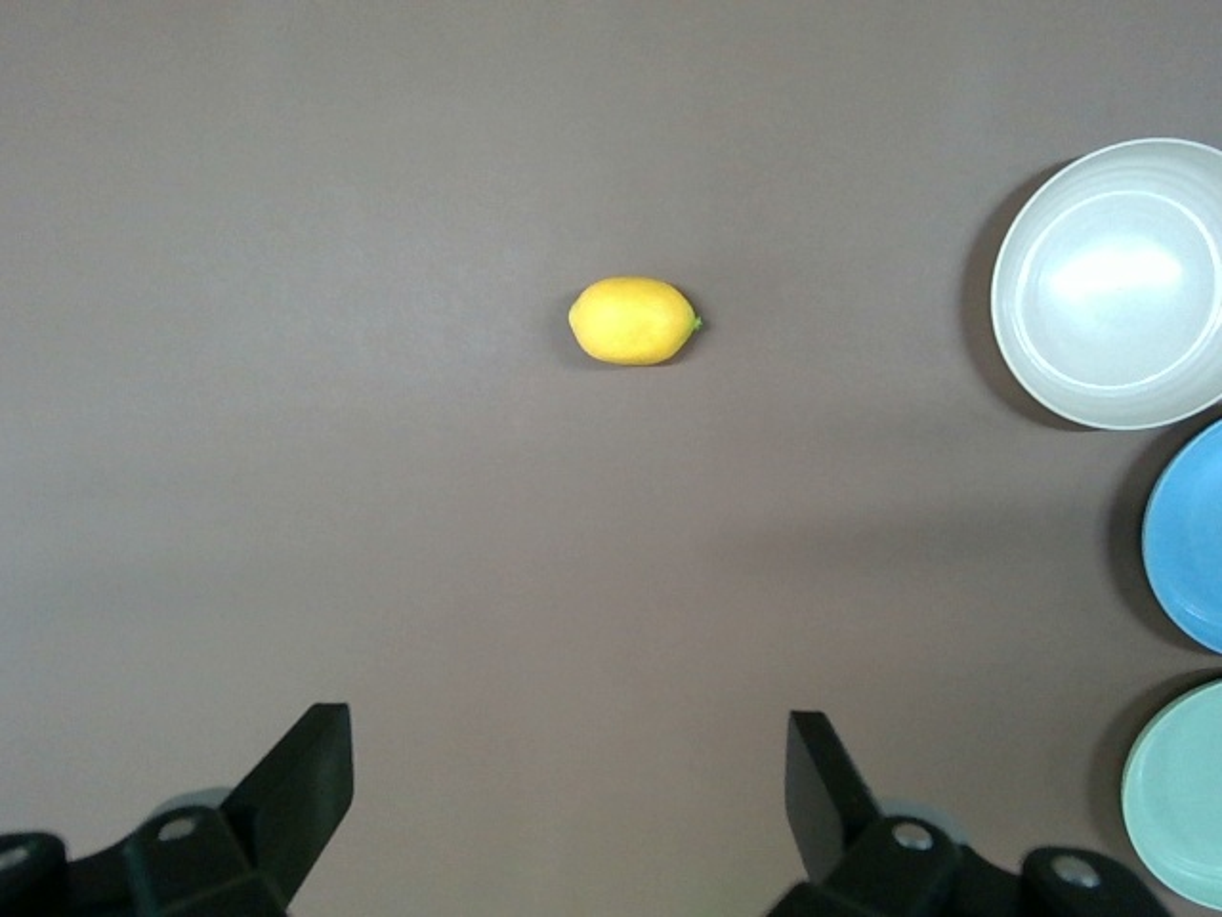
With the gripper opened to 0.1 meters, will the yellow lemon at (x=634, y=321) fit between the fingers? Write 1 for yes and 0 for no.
1
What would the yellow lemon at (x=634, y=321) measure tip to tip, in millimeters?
96 millimeters.
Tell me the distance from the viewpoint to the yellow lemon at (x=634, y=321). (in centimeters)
50.9 centimeters.
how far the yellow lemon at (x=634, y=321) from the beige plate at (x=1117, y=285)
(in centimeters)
34.8 centimeters.
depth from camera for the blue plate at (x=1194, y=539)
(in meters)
0.546 meters.
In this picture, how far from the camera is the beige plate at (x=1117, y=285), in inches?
20.7 inches.
